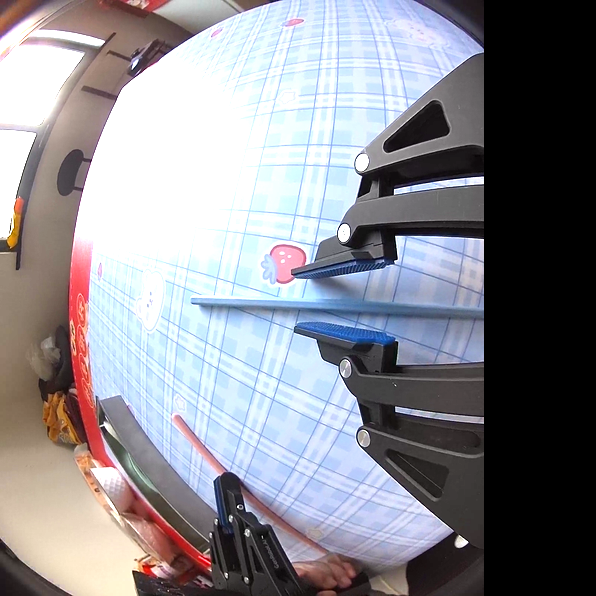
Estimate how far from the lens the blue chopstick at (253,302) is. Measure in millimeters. 146 millimetres
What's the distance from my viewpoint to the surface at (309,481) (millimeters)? 129 millimetres
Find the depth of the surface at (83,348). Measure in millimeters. 413 millimetres
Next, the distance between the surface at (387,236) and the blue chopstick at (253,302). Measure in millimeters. 95 millimetres
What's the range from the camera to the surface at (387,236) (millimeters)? 63 millimetres
